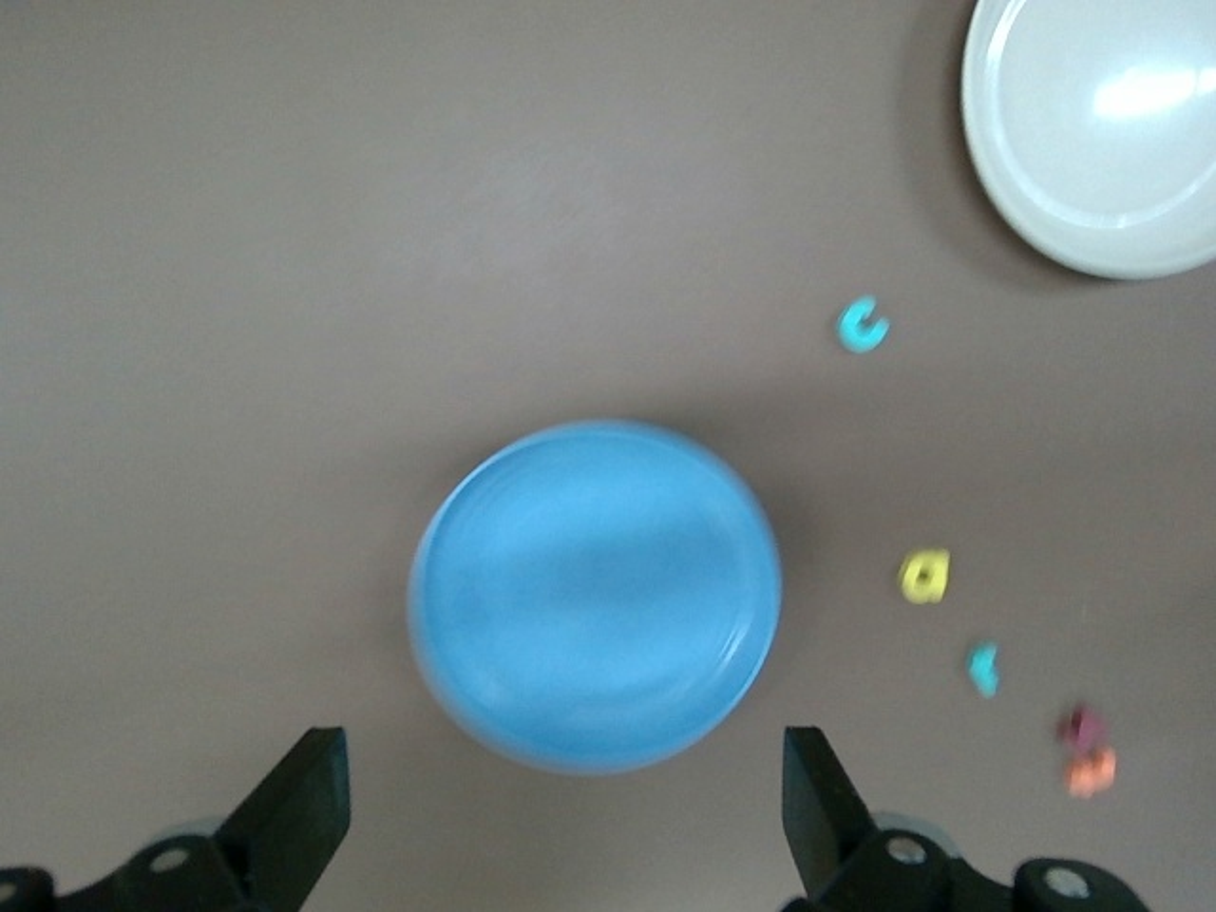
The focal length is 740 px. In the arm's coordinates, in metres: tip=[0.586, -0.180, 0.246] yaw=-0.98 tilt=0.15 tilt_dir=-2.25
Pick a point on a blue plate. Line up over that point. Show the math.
Blue plate: pixel (597, 578)
Spot straight below the gripper: (574, 476)
Error right in the picture ≈ 0.011 m
Error up in the picture ≈ -0.059 m
Picture right, in the arm's axes = (cos(yaw), sin(yaw)) = (cos(-0.98), sin(-0.98)) = (0.557, -0.830)
Picture up, in the arm's axes = (-sin(yaw), cos(yaw)) = (0.830, 0.557)
Move = error right · picture right + error up · picture up = 0.011 · (0.557, -0.830) + (-0.059) · (0.830, 0.557) = (-0.043, -0.042) m
New position = tip + move = (0.586, -0.180) + (-0.043, -0.042) = (0.543, -0.222) m
Distance to move = √((-0.043)² + (-0.042)²) = 0.060 m
Lined up before the move (within 0.02 m)? 0.060 ≥ 0.02, so no
